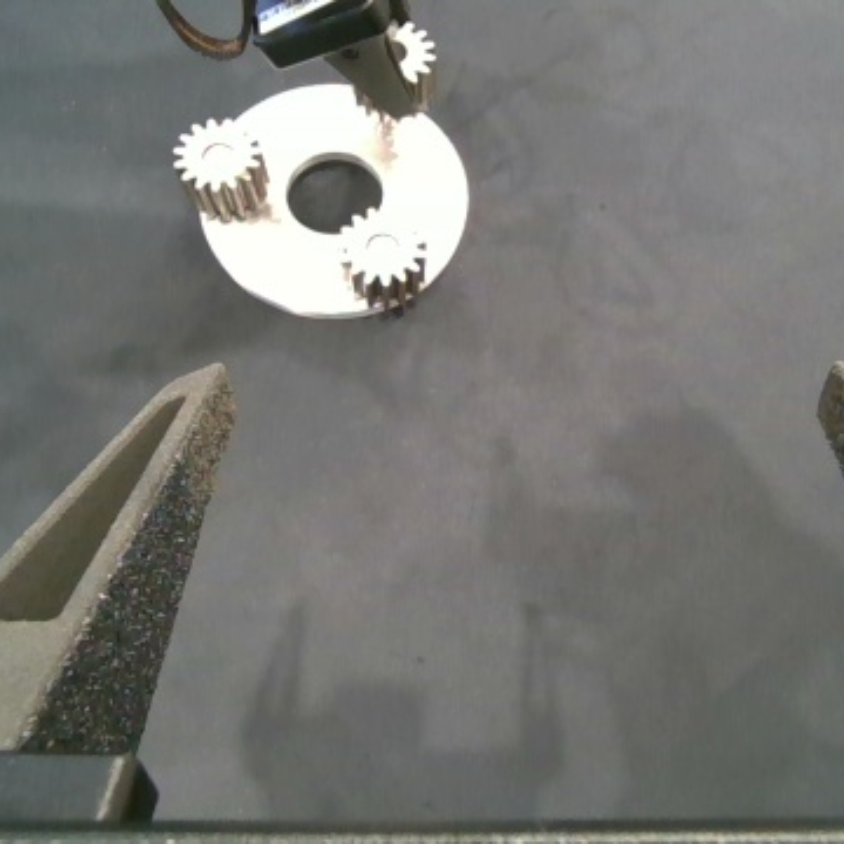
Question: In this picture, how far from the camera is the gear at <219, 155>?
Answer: Estimated at 36.7 centimeters.

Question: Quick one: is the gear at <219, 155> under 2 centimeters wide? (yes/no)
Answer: no

